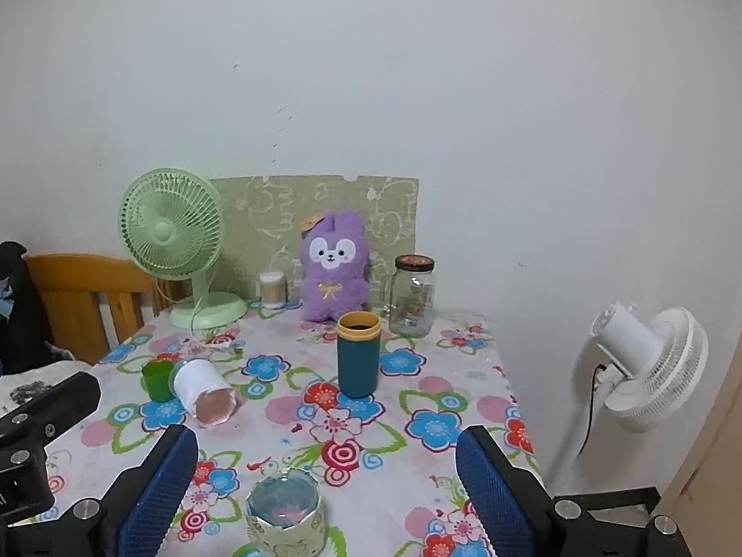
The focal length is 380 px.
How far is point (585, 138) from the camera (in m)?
0.59
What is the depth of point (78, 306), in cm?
95.9
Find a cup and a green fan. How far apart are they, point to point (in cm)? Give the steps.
Cup: at (358, 332), depth ≈ 48.2 cm
Green fan: at (172, 228), depth ≈ 61.7 cm
Difference across the image ≈ 35.9 cm
Depth difference = 61.7 - 48.2 = 13.5 cm
Straight-line distance = √(difference across the image² + depth difference²) = √(35.9² + 13.5²) = 38.4 cm
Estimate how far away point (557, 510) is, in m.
0.07
